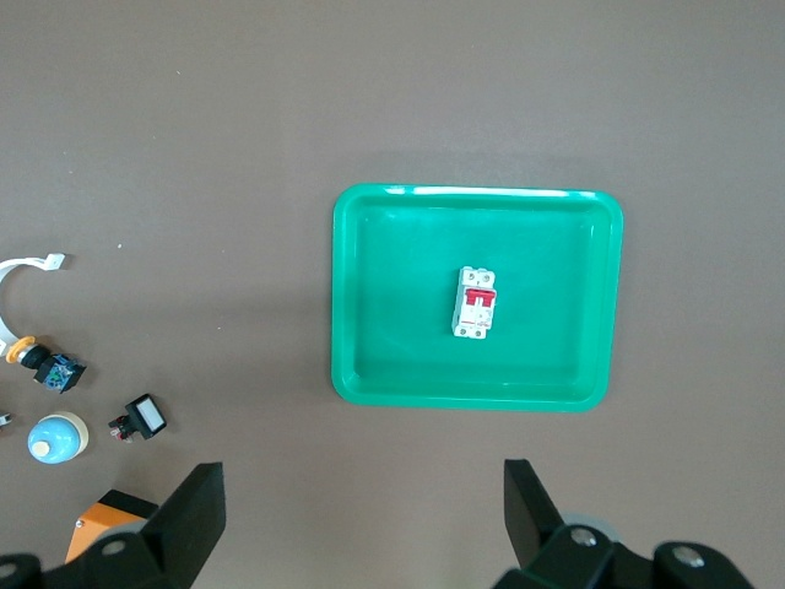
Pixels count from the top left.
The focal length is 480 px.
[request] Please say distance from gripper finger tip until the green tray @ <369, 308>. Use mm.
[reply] Something like 429 mm.
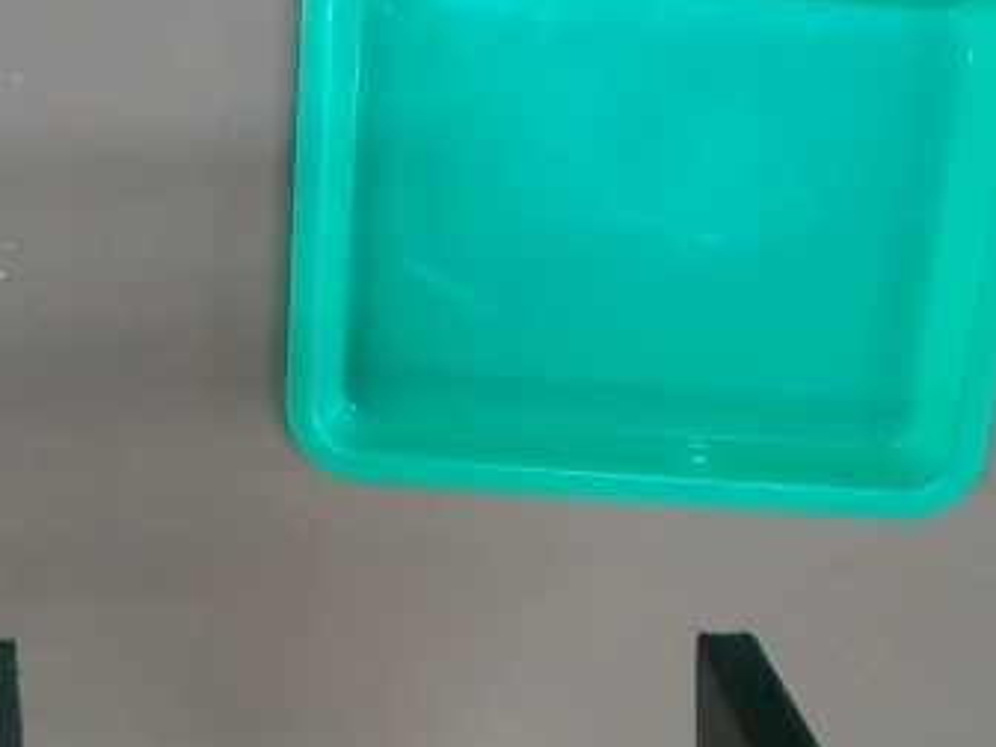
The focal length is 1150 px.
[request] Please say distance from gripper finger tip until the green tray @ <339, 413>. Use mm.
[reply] Something like 399 mm.
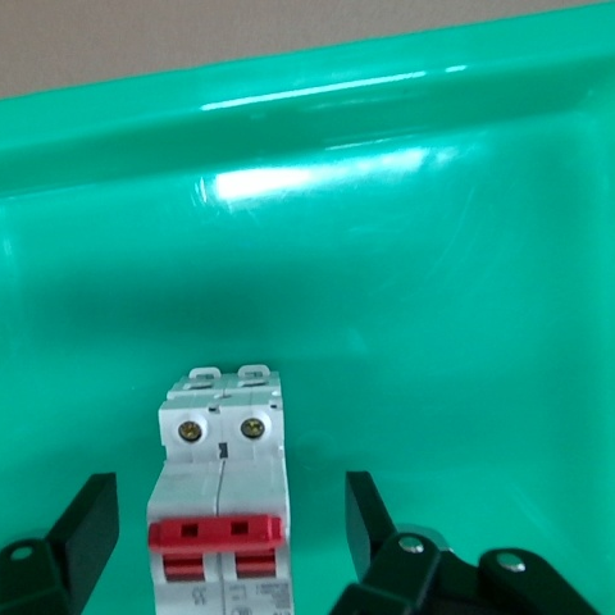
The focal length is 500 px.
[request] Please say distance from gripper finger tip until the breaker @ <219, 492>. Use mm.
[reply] Something like 36 mm.
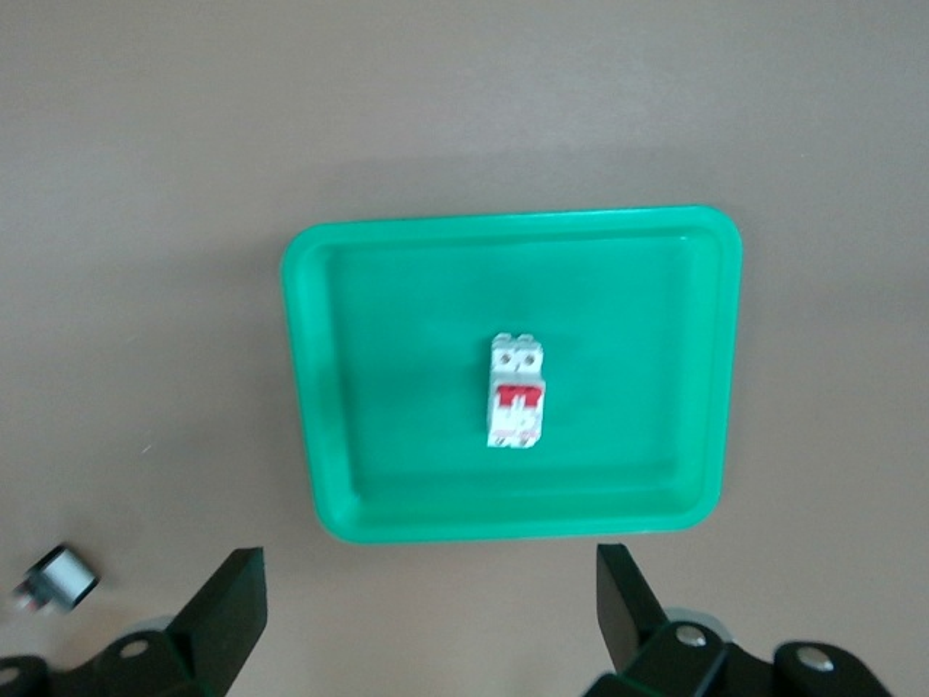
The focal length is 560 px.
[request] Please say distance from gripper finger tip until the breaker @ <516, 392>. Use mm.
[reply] Something like 234 mm.
